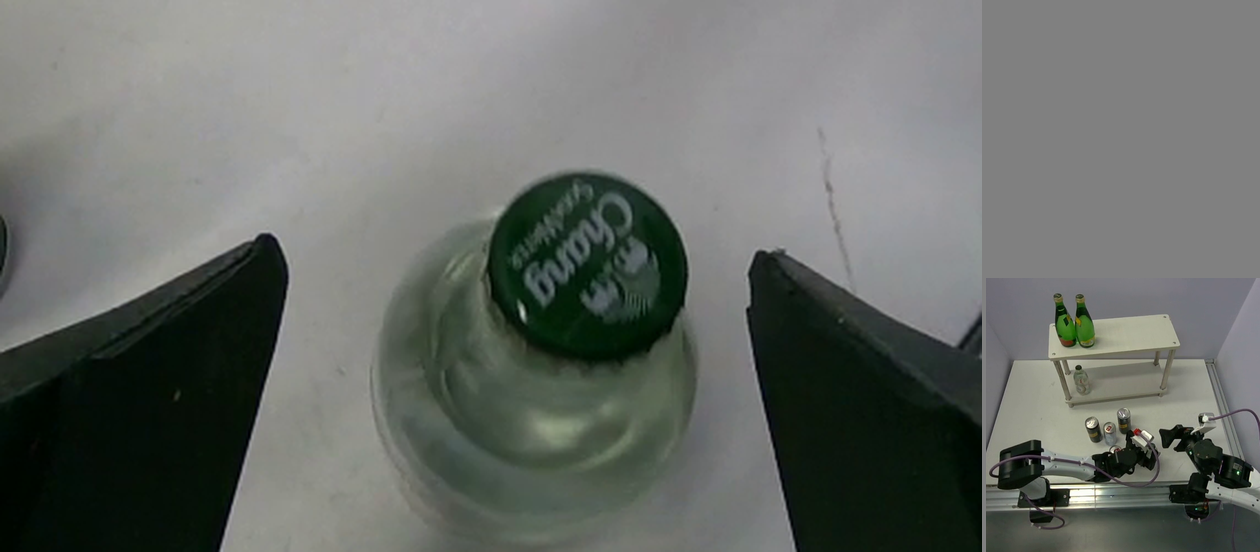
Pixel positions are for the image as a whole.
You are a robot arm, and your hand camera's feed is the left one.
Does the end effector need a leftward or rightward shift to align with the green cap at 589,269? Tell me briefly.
Hmm, right.
